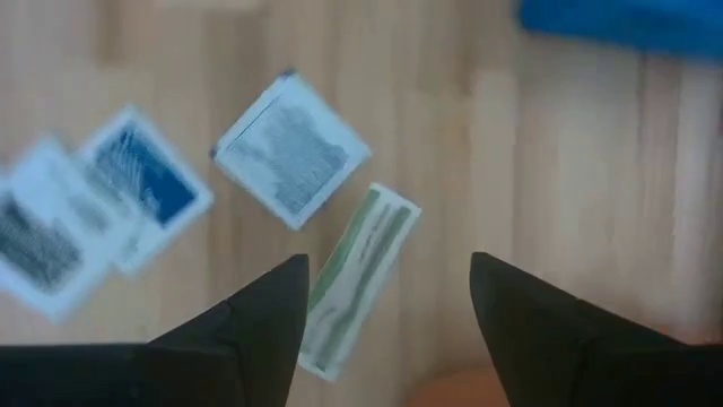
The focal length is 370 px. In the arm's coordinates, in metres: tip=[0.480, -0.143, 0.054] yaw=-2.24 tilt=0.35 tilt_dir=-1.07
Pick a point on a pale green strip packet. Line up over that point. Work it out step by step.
Pale green strip packet: pixel (356, 280)
Spot straight below the gripper: (363, 241)
Offset right in the image: about -0.004 m
Offset up in the image: about -0.018 m
Image right, in the arm's axes = (cos(yaw), sin(yaw)) = (cos(-2.24), sin(-2.24)) = (-0.620, -0.784)
Image up, in the arm's axes = (-sin(yaw), cos(yaw)) = (0.784, -0.620)
Move = offset right * image right + offset up * image up = -0.004 * (-0.620, -0.784) + (-0.018) * (0.784, -0.620) = (-0.012, 0.014) m
Target = tip + move = (0.480, -0.143) + (-0.012, 0.014) = (0.468, -0.129) m
Length of the move = sqrt((-0.012)^2 + 0.014^2) = 0.018 m
Lined up to begin with (within 0.02 m)? 0.018 < 0.02, so yes
